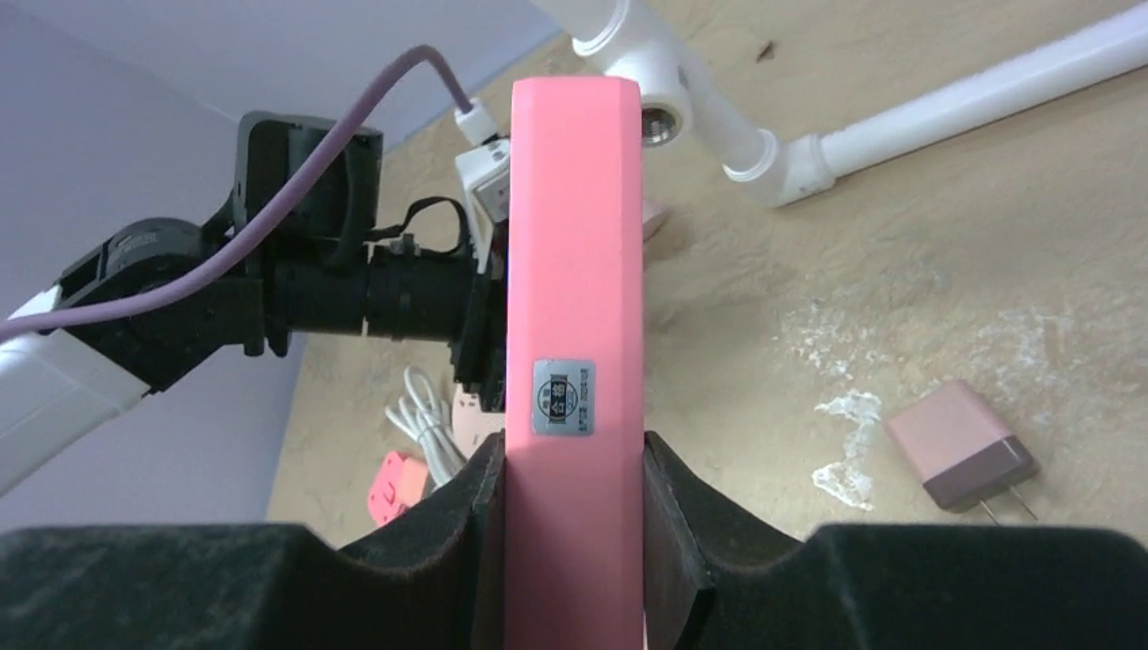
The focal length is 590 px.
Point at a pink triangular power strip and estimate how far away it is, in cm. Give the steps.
Pixel: (571, 230)
Opposite edges: (506, 363), (643, 363)
Size in the image = 643 - 506 = 137 px
Actual size: about 2.8 cm
Distance from the camera = focal length * actual size / size in the image = 590 * 2.8 / 137 = 12.1 cm
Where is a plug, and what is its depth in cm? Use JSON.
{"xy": [959, 457], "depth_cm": 24.5}
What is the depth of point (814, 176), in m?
0.332
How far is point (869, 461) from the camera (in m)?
0.294
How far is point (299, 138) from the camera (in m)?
0.288
